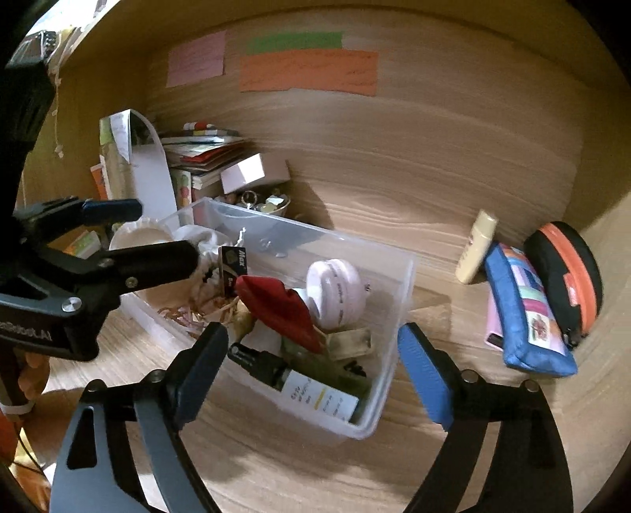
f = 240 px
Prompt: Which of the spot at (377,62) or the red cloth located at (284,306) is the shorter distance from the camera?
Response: red cloth located at (284,306)

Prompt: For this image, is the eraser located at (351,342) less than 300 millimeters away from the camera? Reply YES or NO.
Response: YES.

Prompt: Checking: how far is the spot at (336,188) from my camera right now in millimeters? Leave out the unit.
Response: 338

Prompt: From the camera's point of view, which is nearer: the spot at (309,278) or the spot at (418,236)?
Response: spot at (309,278)

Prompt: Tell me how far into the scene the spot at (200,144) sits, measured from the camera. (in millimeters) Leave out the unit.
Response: 279

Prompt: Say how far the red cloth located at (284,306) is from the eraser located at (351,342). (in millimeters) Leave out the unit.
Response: 64

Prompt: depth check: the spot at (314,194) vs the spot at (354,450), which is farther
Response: spot at (314,194)

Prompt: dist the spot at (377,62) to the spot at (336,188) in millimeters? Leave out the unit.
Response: 191

